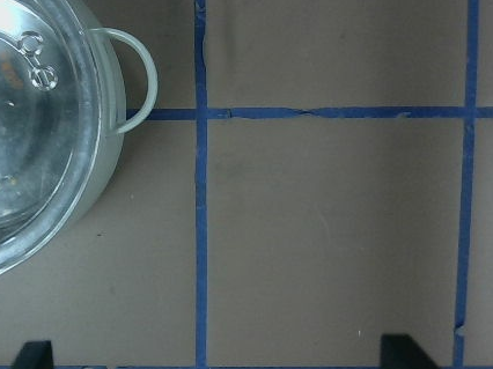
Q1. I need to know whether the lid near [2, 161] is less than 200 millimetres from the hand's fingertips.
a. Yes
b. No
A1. b. No

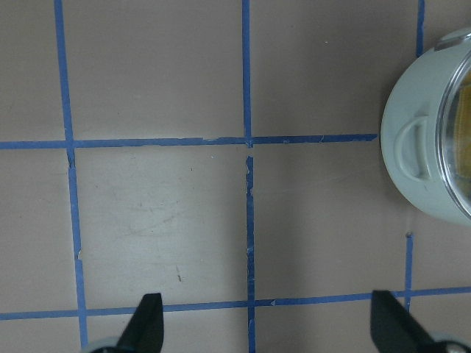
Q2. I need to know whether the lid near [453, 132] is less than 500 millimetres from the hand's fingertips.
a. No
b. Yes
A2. b. Yes

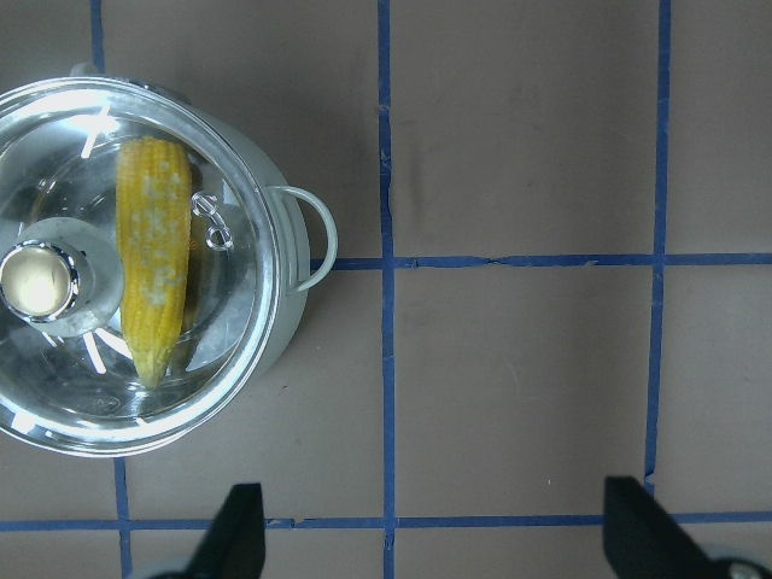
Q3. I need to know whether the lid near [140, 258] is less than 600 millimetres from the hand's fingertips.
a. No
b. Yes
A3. b. Yes

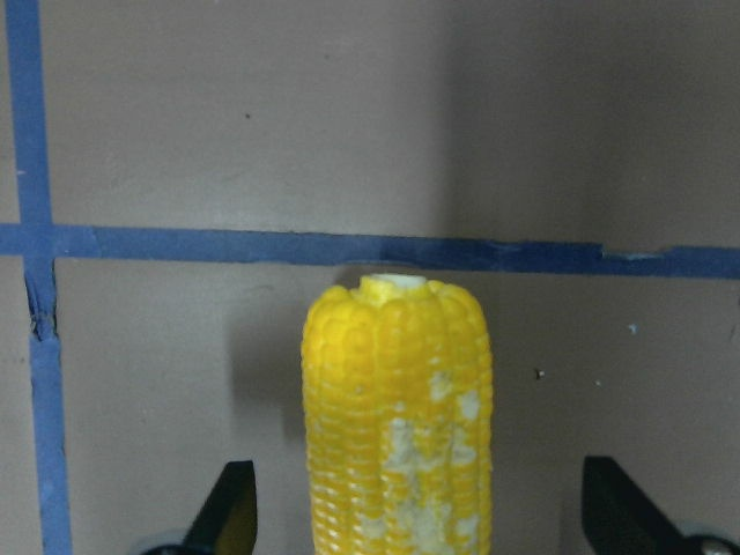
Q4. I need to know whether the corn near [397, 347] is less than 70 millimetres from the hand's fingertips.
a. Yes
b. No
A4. a. Yes

